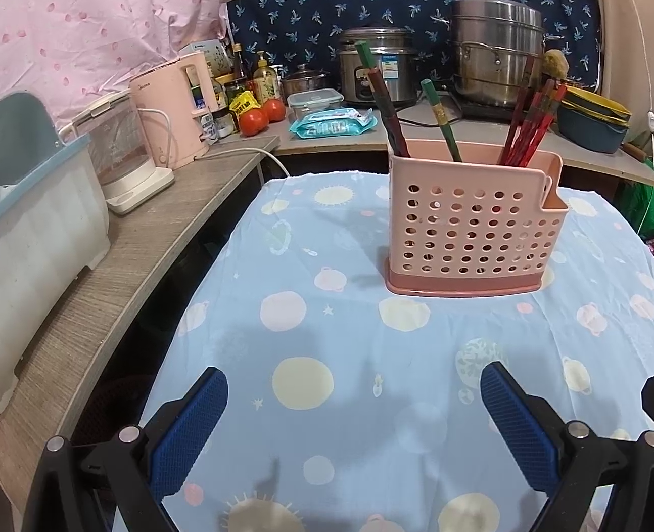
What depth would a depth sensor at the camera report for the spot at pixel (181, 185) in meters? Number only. 0.531
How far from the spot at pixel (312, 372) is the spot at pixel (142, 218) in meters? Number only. 0.397
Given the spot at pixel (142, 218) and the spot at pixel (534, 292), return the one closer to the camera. spot at pixel (534, 292)
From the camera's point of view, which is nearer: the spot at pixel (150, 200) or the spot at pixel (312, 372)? spot at pixel (312, 372)
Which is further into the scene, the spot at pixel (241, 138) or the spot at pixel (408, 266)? spot at pixel (241, 138)
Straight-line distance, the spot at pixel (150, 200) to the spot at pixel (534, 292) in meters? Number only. 0.626
